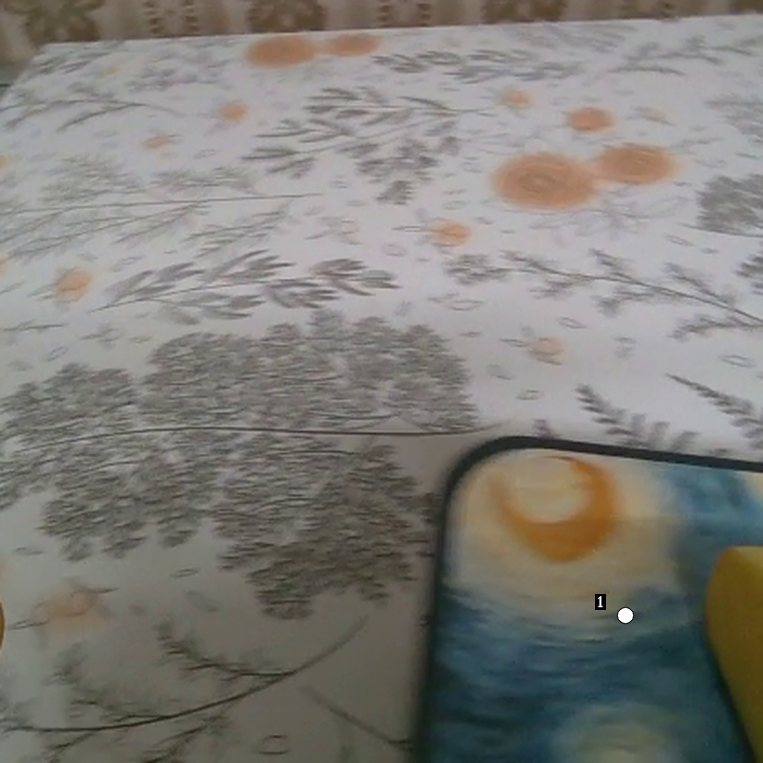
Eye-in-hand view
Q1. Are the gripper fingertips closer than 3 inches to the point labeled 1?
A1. Yes

